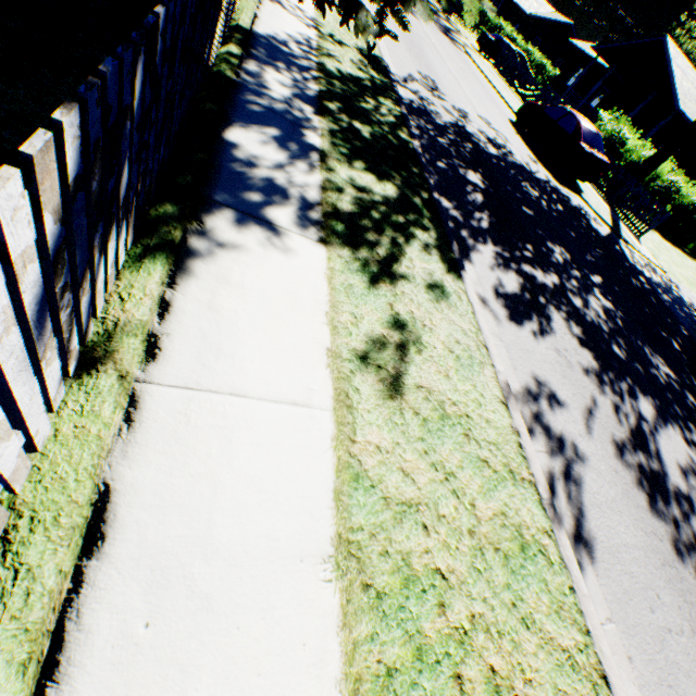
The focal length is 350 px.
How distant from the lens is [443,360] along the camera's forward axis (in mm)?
3311

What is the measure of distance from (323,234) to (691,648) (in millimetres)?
4937

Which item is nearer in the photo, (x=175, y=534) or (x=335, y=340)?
(x=175, y=534)

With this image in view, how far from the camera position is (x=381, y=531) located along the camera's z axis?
209 centimetres

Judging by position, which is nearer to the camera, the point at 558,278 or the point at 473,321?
the point at 473,321

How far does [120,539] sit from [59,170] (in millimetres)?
1454

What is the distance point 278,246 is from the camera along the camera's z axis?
3059 mm

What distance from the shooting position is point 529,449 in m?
3.21

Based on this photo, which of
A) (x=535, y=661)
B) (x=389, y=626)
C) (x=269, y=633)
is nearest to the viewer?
(x=269, y=633)

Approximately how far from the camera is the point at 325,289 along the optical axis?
10.00ft

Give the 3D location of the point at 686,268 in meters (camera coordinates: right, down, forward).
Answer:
(17.29, -4.08, 17.77)

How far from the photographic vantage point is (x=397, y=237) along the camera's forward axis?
420 cm

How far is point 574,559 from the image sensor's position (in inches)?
108

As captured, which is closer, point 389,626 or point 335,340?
point 389,626

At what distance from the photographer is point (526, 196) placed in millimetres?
9078

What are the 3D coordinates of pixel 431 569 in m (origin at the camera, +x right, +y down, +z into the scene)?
(0.51, 1.34, 2.11)

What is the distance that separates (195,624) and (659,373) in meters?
8.25

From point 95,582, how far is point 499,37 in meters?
38.2

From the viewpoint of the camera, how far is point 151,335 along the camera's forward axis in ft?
6.76

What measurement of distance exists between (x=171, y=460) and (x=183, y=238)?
1.64m

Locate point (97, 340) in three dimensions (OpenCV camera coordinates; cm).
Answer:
(-139, -4, 194)

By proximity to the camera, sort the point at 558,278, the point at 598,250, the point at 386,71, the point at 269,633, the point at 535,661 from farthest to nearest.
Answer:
the point at 598,250, the point at 386,71, the point at 558,278, the point at 535,661, the point at 269,633

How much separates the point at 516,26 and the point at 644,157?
48051 mm
